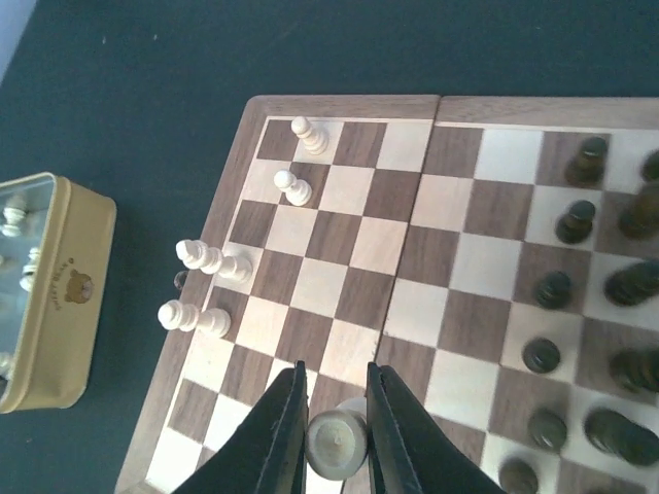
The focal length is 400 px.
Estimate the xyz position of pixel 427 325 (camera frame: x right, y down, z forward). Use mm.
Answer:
(52, 39, 203)

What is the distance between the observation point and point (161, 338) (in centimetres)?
30.1

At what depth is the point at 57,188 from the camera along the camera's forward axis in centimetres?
31.2

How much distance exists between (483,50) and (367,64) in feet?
0.265

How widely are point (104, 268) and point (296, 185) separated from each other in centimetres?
20.6

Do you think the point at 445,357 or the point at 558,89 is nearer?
the point at 445,357

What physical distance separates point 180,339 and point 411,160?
0.605ft

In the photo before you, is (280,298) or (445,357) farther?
(280,298)

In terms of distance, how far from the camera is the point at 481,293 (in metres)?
0.198

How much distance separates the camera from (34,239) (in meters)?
0.393

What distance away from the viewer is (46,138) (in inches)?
17.57

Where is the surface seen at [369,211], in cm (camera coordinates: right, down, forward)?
(2.5, -2.1, 23.4)

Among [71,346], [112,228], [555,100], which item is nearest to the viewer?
[555,100]

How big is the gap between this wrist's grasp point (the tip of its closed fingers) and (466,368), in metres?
0.118

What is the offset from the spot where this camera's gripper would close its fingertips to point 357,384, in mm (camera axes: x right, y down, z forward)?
(14, 37, 113)

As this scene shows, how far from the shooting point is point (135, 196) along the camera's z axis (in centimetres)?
35.8

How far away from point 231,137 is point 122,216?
124 millimetres

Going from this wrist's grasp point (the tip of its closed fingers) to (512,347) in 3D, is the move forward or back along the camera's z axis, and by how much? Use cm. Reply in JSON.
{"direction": "forward", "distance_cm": 9.1}

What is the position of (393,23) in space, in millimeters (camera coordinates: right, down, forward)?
(51, -168, 298)

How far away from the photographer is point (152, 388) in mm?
261

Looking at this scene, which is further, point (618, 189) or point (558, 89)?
point (558, 89)

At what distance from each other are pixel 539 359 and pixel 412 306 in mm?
66

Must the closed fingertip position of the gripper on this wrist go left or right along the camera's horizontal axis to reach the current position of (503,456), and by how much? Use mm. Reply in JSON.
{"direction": "right", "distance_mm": 75}

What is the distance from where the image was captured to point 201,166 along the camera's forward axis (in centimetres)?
33.5

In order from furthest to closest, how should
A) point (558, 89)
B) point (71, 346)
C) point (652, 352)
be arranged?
point (71, 346), point (558, 89), point (652, 352)

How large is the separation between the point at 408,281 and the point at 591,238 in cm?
8.8

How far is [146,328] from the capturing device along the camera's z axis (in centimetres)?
30.9
